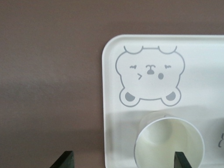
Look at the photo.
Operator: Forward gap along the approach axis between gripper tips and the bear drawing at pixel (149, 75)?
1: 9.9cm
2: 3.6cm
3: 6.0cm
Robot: 1
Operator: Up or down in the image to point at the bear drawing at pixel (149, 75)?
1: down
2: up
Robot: 2
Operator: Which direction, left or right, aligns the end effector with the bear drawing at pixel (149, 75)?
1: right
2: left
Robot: 1
